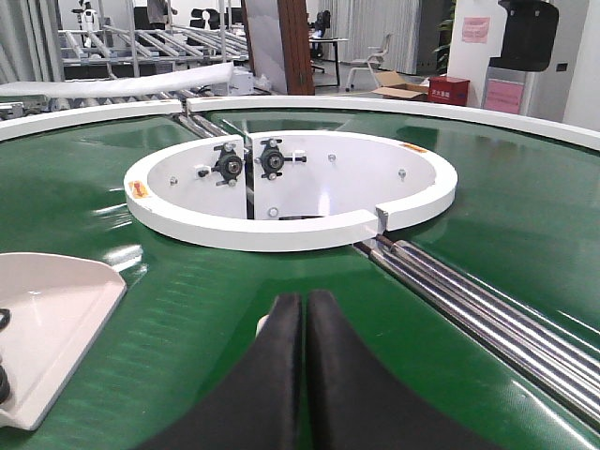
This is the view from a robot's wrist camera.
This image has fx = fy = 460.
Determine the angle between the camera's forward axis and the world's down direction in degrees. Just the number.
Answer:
65
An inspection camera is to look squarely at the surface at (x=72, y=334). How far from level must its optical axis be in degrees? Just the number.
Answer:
89
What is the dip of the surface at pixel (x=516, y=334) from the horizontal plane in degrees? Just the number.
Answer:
2
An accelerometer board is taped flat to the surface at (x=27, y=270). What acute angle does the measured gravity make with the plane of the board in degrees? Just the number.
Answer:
18
